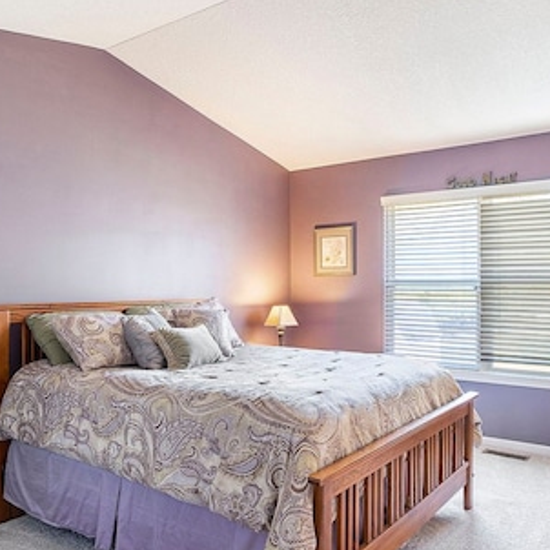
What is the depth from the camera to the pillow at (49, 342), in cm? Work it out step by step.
Edge pixels: (35, 313), (60, 364)
Real size across the line of sight ≈ 31.6 cm
Apparent size = √((60 − 35)² + (364 − 313)²) = 57 px
Focal length ≈ 550 px
Depth = focal length × real size / apparent size = 550 × 31.6 / 57 = 304.9 cm
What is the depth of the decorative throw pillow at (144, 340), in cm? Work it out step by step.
Edge pixels: (147, 308), (147, 369)
Real size across the line of sight ≈ 34.1 cm
Apparent size = 369 − 308 = 61 px
Depth = focal length × real size / apparent size = 550 × 34.1 / 61 = 307.5 cm
